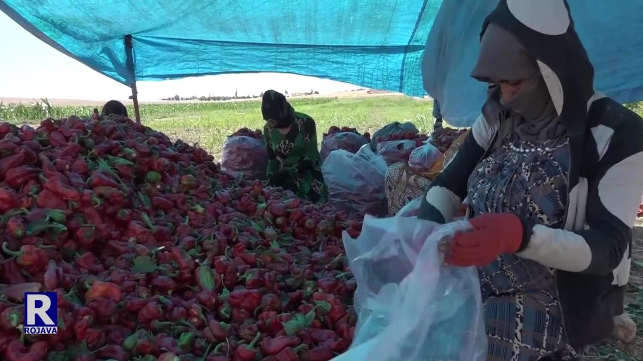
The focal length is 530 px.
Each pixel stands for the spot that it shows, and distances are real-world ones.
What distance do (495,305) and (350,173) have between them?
2.09 metres

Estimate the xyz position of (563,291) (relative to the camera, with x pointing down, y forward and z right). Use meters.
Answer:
(0.29, 1.39, 0.64)

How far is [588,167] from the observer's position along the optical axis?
1312mm

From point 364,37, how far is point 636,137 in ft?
11.2

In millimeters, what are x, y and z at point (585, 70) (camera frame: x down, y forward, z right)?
(-266, 1280, 640)

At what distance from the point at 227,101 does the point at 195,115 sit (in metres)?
12.6

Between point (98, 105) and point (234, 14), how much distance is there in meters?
30.6

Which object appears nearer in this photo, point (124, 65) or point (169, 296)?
point (169, 296)

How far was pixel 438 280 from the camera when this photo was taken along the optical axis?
1393 millimetres

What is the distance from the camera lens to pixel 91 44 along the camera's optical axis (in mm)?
4121

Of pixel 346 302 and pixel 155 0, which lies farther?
pixel 155 0

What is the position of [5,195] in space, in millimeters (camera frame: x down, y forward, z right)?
(50, 1714, -1028)

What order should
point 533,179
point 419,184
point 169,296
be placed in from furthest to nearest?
1. point 419,184
2. point 169,296
3. point 533,179

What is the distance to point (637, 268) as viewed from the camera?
3.10 meters

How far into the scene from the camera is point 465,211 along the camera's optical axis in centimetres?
176

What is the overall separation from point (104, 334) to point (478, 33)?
10.8ft

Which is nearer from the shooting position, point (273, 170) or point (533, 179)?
point (533, 179)

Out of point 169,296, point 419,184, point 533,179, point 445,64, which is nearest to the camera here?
point 533,179

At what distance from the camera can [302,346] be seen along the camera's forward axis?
1.49 meters

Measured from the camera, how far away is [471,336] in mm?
1387

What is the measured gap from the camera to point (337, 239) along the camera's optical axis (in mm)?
2430

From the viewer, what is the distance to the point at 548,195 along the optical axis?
1.39m

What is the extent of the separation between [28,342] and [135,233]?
0.61 metres
